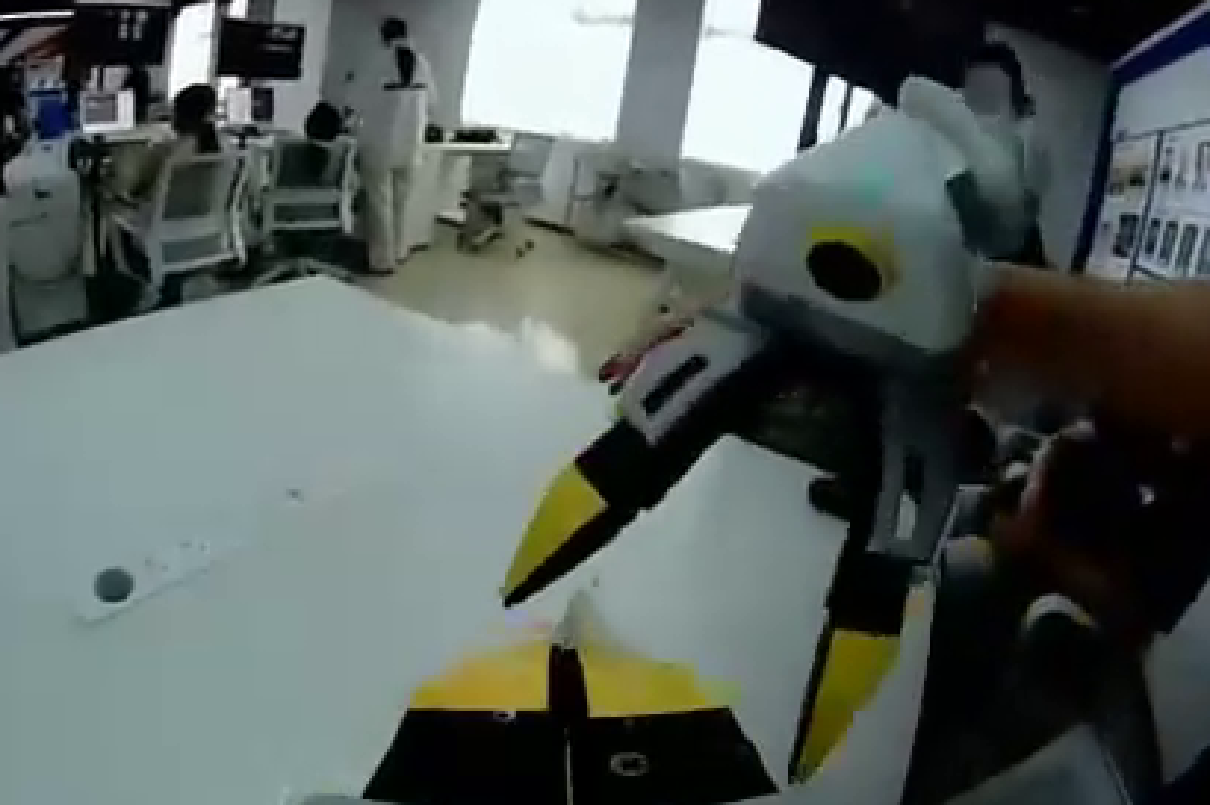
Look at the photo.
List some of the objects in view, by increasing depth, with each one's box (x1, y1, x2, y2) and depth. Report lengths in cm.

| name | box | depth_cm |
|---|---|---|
| black hanging monitor | [68, 3, 171, 68] | 217.8 |
| white desk | [623, 203, 750, 280] | 221.1 |
| white office chair | [115, 150, 248, 292] | 221.8 |
| black hanging monitor | [218, 18, 304, 80] | 291.1 |
| white office chair | [254, 136, 360, 286] | 297.0 |
| white desk | [407, 133, 514, 248] | 442.8 |
| white office chair | [457, 136, 555, 257] | 474.1 |

